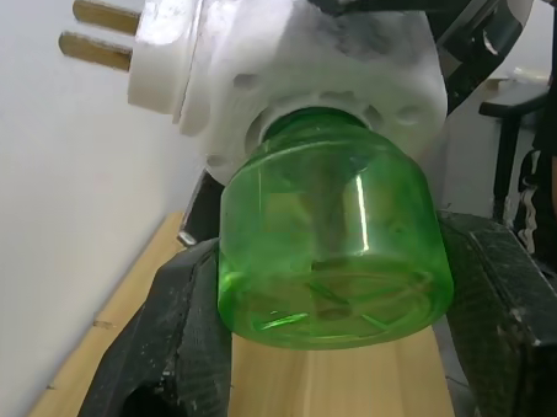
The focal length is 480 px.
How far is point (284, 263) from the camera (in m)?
0.079
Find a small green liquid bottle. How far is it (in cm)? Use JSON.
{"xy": [327, 244], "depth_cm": 7.9}
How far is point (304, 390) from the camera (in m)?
0.360
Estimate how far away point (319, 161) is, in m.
0.087
